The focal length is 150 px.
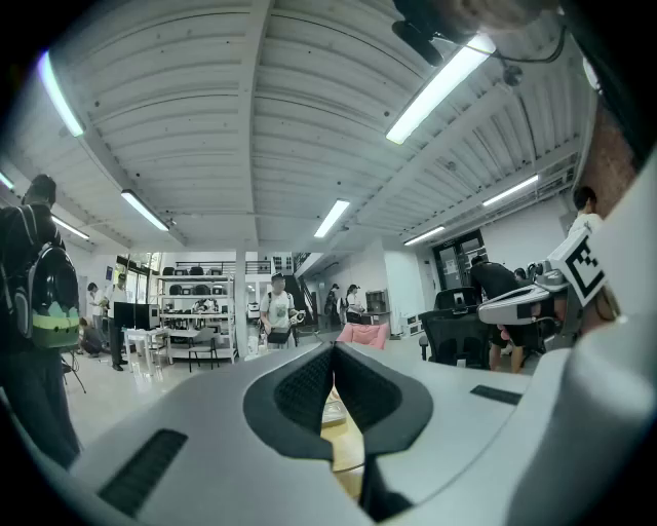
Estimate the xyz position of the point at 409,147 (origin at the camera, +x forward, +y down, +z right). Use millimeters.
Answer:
(1565, -1483, 989)

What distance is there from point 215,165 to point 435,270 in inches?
251.56

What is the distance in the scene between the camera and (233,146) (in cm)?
133.5

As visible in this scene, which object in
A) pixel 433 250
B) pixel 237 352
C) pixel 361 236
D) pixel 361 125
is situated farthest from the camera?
pixel 433 250

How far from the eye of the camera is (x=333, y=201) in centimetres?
267.9

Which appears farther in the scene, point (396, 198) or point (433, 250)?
point (433, 250)

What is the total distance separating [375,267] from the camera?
14.413 ft

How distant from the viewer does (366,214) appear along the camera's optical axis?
112.19 inches

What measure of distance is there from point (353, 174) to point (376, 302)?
134.09 inches

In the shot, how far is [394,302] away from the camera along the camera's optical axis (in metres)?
3.896

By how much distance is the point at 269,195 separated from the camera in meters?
2.306

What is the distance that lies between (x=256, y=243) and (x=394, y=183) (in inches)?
129.51

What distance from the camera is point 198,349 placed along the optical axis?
213.3cm

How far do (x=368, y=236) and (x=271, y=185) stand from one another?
2944mm

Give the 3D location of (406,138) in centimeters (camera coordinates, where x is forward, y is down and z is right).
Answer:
(111.0, -116.3, 69.1)

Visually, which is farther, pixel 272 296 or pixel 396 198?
pixel 396 198

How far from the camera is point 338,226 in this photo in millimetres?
3671
